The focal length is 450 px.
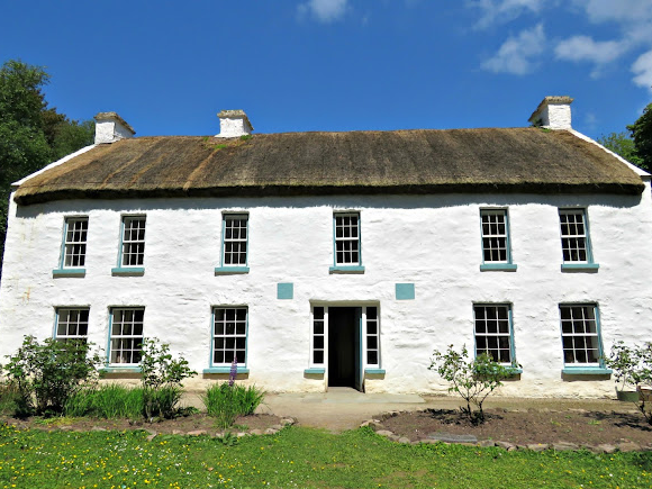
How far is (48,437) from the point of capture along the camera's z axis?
304 inches

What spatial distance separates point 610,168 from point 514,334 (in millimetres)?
5918

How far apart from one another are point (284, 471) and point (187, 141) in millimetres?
14207

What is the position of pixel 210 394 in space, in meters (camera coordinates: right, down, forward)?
(-2.38, 3.09, 9.23)

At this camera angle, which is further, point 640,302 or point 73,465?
point 640,302

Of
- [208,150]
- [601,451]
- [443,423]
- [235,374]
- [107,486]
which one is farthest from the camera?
[208,150]

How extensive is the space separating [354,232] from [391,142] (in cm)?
449

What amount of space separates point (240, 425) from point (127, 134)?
15109mm

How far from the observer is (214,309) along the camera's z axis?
1319cm

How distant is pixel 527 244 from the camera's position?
12.9 meters

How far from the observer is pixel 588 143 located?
1523cm

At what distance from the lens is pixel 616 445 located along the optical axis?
7.36 meters

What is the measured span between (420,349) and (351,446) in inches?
220

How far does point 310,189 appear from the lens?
44.1 ft

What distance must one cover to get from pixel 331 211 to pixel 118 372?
7.72 meters

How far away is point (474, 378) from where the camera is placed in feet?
30.1

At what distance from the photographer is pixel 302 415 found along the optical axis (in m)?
9.84

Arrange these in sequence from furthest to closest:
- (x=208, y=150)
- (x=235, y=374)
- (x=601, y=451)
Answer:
(x=208, y=150) → (x=235, y=374) → (x=601, y=451)

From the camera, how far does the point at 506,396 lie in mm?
12128

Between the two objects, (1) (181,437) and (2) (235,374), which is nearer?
(1) (181,437)

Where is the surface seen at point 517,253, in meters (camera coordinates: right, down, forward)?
(5.55, 0.26, 12.87)

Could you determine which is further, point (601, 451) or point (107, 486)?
point (601, 451)

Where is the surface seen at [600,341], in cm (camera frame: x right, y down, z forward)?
(761, 267, 1231)
